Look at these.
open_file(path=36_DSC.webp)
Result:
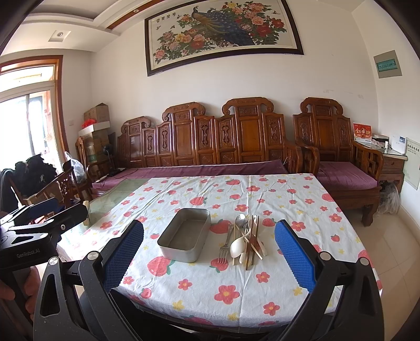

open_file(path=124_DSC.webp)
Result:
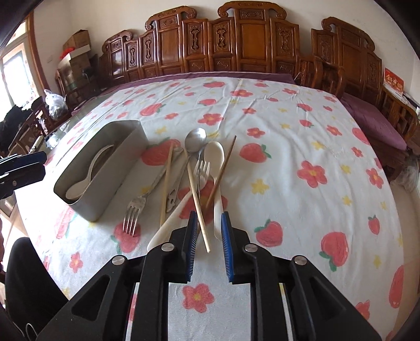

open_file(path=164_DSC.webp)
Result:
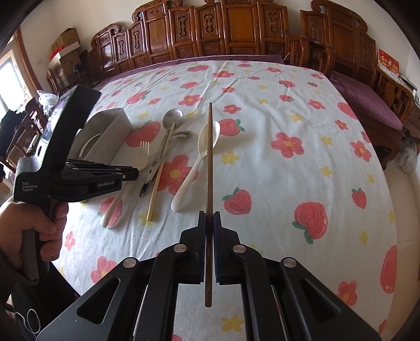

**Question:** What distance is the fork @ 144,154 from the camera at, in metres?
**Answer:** 0.27 m

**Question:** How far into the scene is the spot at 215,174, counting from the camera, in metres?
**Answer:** 0.22 m

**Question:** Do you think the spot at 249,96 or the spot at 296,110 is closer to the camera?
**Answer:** The spot at 296,110

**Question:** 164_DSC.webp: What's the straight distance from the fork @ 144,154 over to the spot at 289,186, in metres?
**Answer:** 0.24 m

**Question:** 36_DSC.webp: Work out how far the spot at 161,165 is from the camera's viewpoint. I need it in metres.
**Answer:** 1.84 m

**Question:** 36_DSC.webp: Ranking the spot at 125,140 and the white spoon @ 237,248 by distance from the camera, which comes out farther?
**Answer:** The spot at 125,140

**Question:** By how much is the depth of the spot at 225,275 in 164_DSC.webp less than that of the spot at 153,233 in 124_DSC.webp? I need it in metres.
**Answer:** 0.13 m

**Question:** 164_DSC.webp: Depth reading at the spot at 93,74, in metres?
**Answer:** 1.30 m

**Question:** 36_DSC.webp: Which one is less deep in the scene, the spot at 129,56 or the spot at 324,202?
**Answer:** The spot at 324,202

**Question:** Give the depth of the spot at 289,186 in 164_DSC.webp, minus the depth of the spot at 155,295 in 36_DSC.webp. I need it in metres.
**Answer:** -0.11 m

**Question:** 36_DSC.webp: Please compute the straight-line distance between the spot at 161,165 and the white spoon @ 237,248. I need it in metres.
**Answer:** 1.60 m

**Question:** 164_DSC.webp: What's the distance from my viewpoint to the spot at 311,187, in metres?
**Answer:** 0.19 m

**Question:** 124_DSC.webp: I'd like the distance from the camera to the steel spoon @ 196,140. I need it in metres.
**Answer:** 0.29 m

